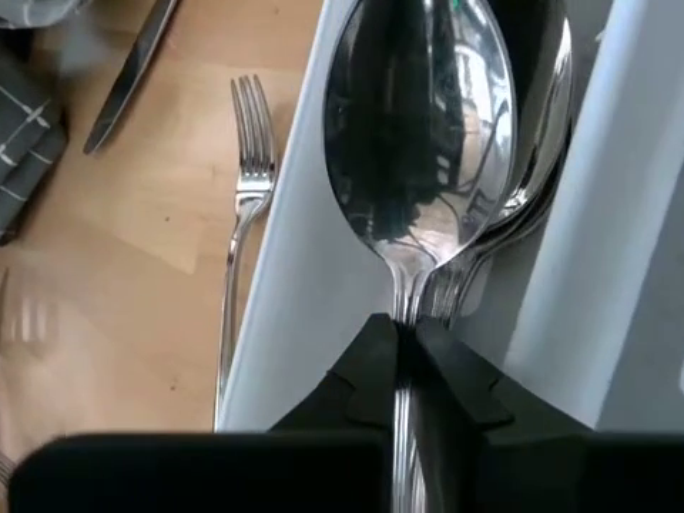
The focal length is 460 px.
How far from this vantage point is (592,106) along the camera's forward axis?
0.088m

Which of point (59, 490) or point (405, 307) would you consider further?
point (405, 307)

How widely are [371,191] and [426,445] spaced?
0.173ft

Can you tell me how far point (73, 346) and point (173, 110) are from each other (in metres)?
0.148

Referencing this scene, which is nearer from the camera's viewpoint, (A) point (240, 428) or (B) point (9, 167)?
(A) point (240, 428)

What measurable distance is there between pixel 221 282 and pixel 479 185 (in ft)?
0.439

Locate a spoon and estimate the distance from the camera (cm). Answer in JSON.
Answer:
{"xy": [421, 143], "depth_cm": 9.7}

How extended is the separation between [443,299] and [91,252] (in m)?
0.228

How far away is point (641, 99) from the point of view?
8.8cm

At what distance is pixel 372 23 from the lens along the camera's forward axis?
0.096 meters

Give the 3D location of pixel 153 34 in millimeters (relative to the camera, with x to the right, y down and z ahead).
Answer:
(-99, -117, 248)

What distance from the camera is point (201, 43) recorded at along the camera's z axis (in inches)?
8.82

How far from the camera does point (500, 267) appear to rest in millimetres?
122

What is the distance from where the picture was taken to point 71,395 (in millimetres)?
267

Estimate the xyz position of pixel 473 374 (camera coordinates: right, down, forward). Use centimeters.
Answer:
(2.1, 1.9, 7.2)

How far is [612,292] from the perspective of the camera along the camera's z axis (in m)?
0.098

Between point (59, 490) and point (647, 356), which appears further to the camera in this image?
point (647, 356)

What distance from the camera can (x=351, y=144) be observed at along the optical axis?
0.102 metres
